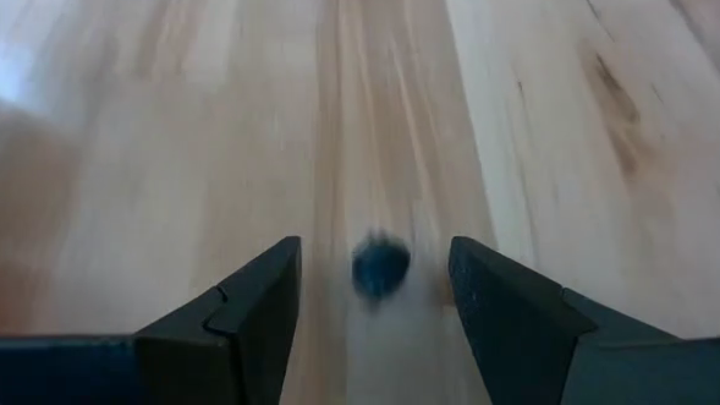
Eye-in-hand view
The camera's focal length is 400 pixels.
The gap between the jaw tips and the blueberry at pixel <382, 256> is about 0.8 cm.
